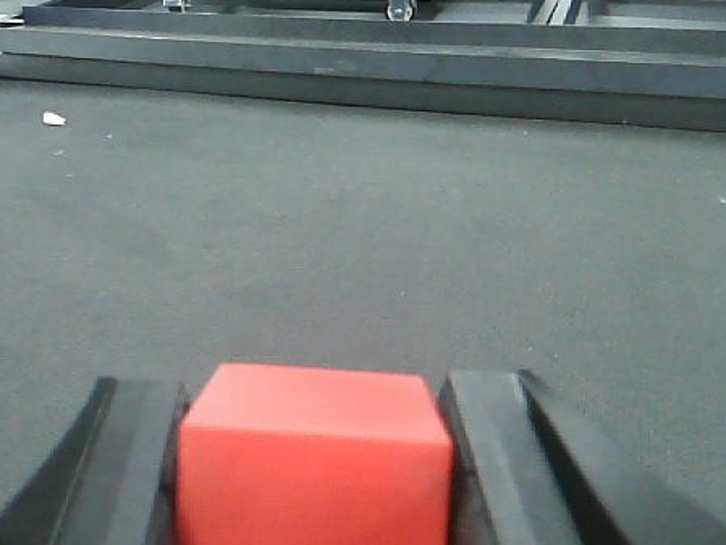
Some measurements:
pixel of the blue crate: Not in the image
small white scrap pixel: <54, 117>
depth reading for the dark grey mat at <274, 238> (centimetres): 76.1
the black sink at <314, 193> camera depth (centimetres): Can't see any black sink
